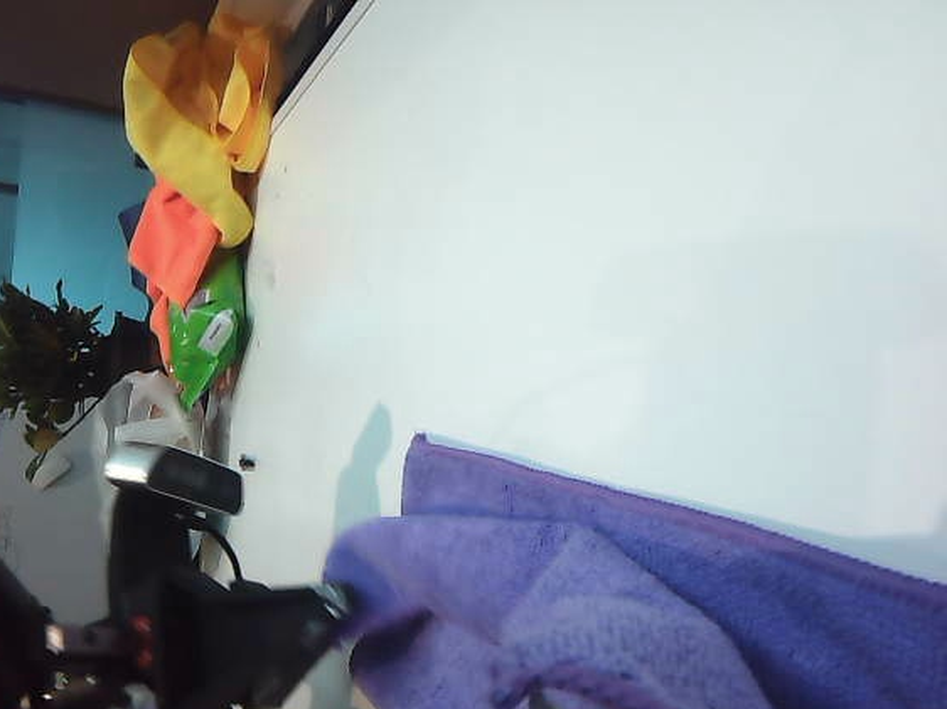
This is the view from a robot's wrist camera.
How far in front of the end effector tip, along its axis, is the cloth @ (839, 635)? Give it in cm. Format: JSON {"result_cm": 5.0}
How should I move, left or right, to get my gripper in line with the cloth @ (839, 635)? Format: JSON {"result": "right"}
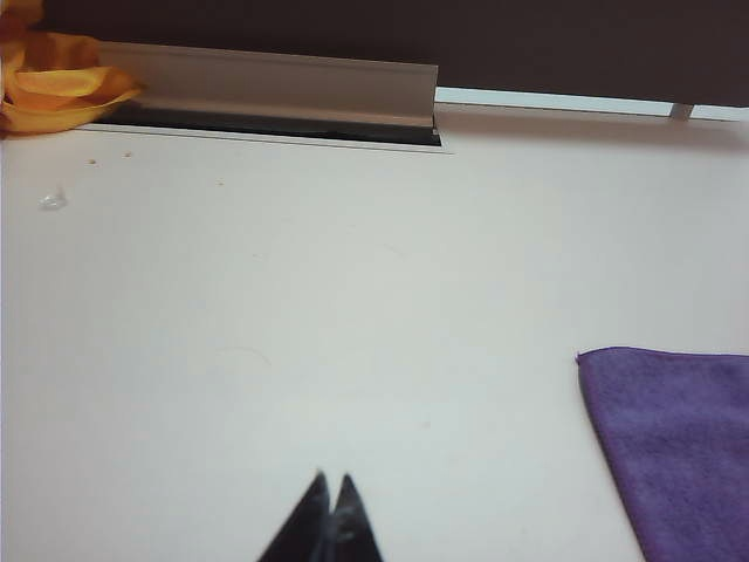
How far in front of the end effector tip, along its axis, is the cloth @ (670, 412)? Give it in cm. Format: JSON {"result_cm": 14.4}
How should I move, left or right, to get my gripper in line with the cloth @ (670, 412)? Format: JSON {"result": "right"}
